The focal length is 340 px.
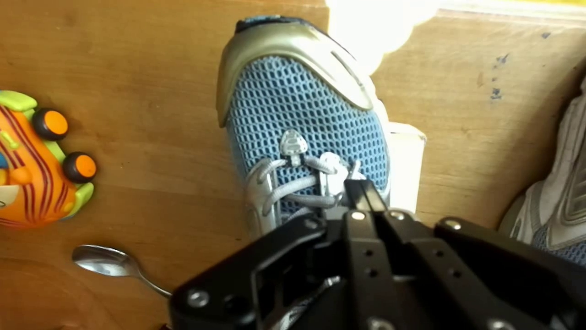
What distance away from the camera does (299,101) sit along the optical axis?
17.7 centimetres

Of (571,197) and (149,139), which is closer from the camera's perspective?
(571,197)

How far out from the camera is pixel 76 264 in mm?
373

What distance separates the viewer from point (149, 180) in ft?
1.058

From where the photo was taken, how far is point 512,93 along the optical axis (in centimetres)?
26.5

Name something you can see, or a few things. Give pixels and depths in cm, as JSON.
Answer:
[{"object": "spoon", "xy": [105, 262], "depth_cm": 34.6}, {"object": "orange toy car", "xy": [37, 170], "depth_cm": 27.3}]

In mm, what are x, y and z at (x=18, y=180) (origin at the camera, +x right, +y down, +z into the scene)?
(-217, 11, 264)

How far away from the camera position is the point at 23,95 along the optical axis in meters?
0.283

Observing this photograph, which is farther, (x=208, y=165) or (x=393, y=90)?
(x=208, y=165)

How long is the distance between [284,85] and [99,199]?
0.261 m

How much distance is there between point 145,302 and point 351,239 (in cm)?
36.7

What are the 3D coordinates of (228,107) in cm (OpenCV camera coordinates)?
(-3.8, -3.3, 18.8)

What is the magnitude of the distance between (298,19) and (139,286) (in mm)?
344

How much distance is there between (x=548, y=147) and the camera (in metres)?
0.281

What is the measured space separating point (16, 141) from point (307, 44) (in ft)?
0.822

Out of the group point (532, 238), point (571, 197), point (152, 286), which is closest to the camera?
point (571, 197)

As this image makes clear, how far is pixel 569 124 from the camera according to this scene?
0.845 ft

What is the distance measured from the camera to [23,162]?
0.268 m
